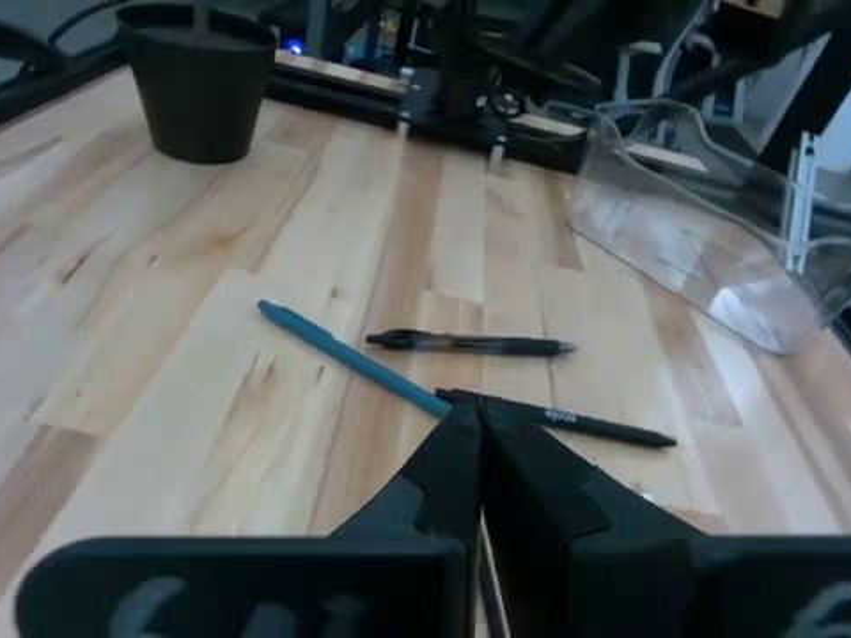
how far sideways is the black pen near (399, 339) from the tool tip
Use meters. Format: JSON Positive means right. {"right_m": -0.025}
